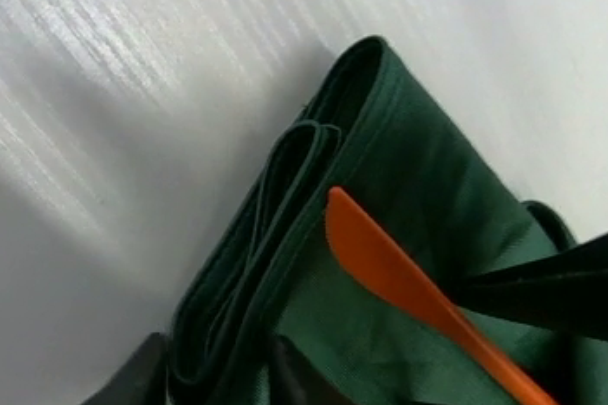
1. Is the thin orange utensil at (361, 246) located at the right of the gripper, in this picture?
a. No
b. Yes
b.
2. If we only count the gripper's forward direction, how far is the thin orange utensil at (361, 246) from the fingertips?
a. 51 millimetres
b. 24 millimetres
b.
